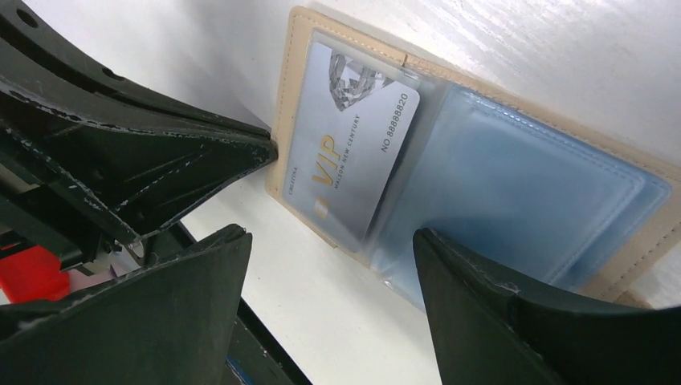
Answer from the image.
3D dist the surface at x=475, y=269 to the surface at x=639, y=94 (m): 0.071
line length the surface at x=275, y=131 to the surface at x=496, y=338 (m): 0.148
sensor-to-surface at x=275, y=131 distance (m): 0.190
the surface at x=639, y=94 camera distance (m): 0.100
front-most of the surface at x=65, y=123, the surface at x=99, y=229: surface at x=65, y=123
